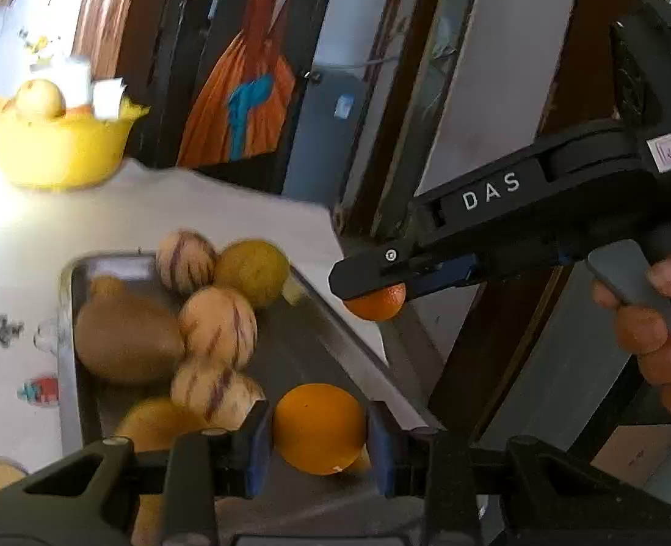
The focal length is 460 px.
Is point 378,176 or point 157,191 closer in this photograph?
point 157,191

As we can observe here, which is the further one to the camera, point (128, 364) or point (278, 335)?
point (278, 335)

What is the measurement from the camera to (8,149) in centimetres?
40.0

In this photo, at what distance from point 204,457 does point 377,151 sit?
2.494 m

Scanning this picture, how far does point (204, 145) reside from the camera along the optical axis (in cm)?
101.4

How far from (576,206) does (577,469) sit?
0.088m

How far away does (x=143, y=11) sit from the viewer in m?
0.578

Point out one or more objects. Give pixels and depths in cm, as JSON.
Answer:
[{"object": "metal tray", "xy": [315, 334], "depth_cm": 33.4}]

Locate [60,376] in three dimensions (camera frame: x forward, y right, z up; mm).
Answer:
(205, -147, -54)

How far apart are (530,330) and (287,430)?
83.2 centimetres

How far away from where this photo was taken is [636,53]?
0.127 m

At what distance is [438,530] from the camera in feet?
0.198

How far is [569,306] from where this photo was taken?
2.493ft

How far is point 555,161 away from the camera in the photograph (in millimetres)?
128

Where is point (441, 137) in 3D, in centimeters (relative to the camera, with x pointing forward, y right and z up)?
(162.0, 39.7, 51.2)

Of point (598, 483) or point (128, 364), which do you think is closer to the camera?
point (598, 483)

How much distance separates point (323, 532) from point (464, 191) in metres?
0.153

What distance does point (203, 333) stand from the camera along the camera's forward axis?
24.6 centimetres
